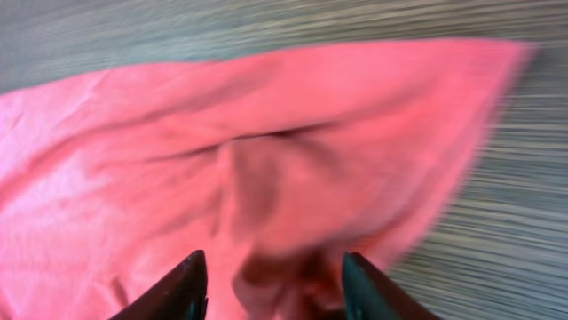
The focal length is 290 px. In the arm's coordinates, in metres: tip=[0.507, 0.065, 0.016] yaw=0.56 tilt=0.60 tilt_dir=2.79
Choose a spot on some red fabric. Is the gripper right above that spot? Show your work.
Red fabric: at (277, 159)
Where the gripper would land: (304, 246)
Offset right in the image ≈ -0.012 m
Offset up in the image ≈ 0.036 m
Image right, in the arm's axes = (cos(yaw), sin(yaw)) = (cos(0.56), sin(0.56)) = (0.847, 0.531)
Image up, in the arm's axes = (-sin(yaw), cos(yaw)) = (-0.531, 0.847)
Move = offset right × image right + offset up × image up = -0.012 × (0.847, 0.531) + 0.036 × (-0.531, 0.847) = (-0.029, 0.024) m
Target = tip + move = (0.507, 0.065) + (-0.029, 0.024) = (0.478, 0.089) m
Length of the move = √((-0.029)² + 0.024²) = 0.038 m
Lined up (within 0.02 m)? 0.038 ≥ 0.02, so no
